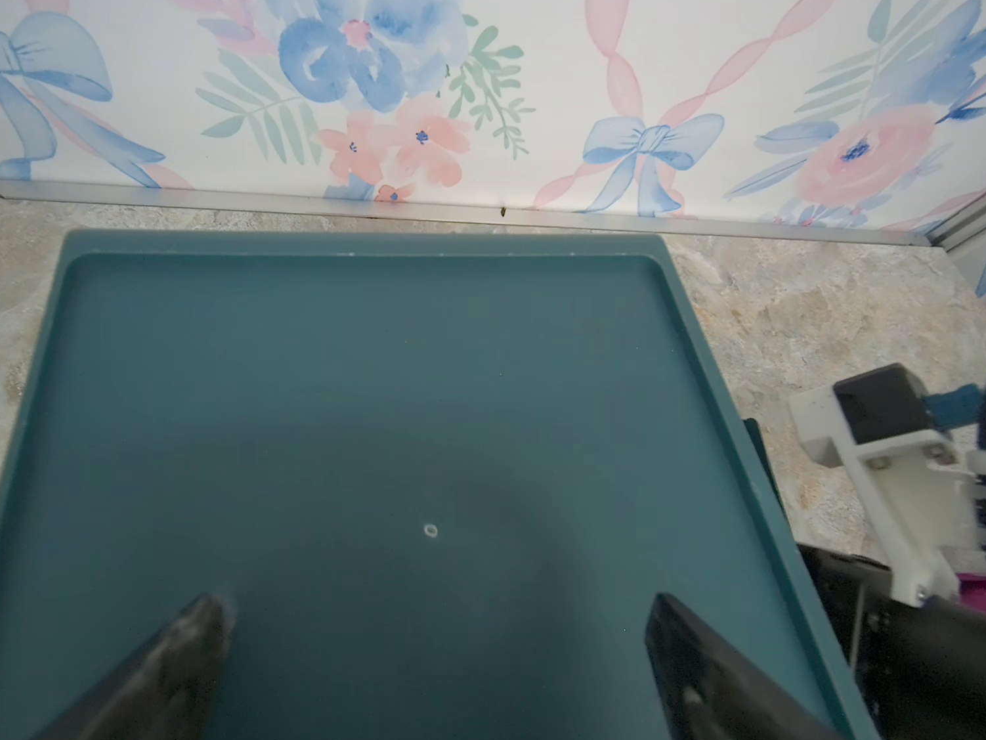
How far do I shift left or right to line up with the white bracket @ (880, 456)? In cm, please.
right 19.2
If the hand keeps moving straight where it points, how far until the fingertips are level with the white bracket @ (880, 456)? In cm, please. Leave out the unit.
9.0
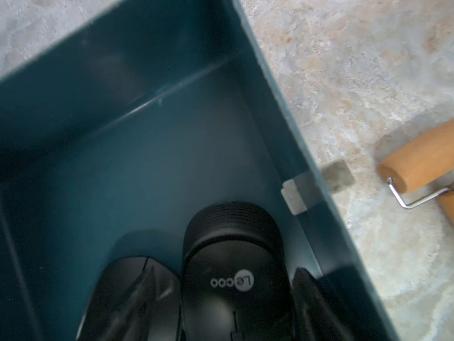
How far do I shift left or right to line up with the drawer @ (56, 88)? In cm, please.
left 9.5
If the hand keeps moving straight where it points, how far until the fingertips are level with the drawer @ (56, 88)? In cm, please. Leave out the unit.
4.8
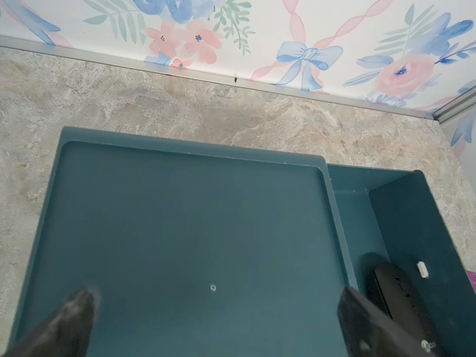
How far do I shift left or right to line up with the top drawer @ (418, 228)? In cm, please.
right 21.0
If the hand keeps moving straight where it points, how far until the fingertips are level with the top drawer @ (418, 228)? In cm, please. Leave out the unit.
14.2
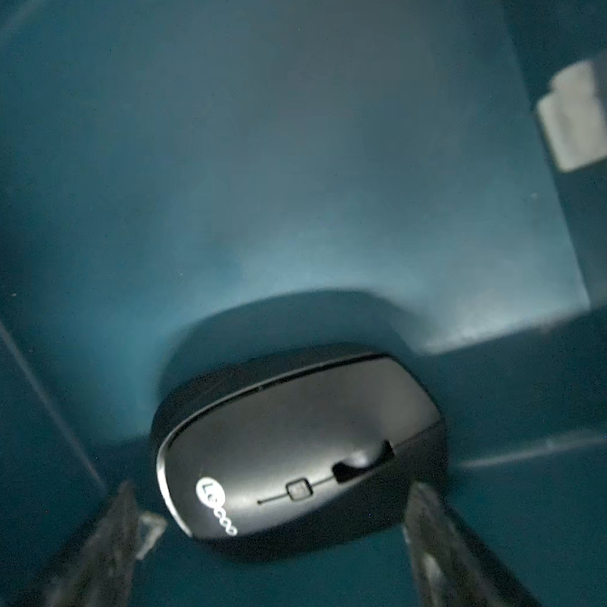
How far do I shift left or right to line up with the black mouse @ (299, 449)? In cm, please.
right 0.4
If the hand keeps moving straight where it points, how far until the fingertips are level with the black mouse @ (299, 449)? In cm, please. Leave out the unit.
2.4
